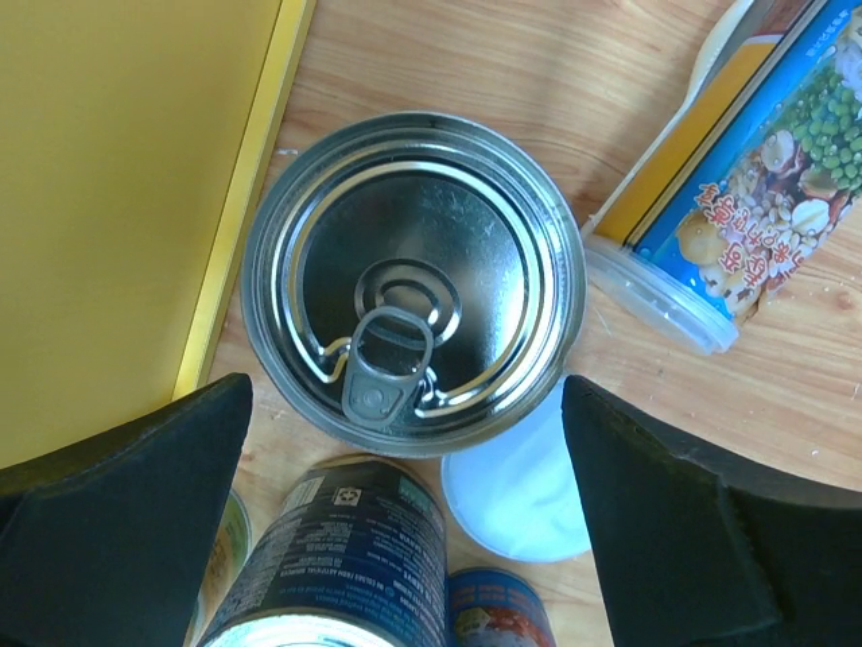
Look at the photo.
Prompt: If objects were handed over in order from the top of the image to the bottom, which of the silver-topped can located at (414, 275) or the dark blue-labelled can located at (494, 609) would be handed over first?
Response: The silver-topped can

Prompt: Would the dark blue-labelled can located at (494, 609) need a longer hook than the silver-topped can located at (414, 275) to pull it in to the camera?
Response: Yes

